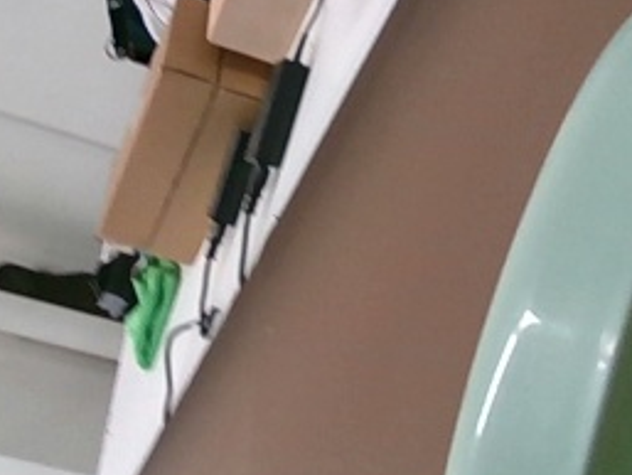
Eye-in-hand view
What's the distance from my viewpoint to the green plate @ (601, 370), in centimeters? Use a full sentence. The distance between the lens and the green plate @ (601, 370) is 14.3cm.
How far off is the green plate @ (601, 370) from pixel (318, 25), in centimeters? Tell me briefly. Straight-line distance, pixel (318, 25) to the green plate @ (601, 370): 89.3cm.
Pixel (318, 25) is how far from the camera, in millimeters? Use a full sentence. In this image, the depth of pixel (318, 25) is roughly 1001mm.
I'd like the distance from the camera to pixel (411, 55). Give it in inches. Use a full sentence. The distance between the lens and pixel (411, 55) is 25.0in.
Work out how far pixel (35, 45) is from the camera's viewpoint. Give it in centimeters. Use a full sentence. Relative to the camera, pixel (35, 45) sits at a depth of 275.2cm.
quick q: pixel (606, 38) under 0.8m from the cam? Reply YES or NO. YES
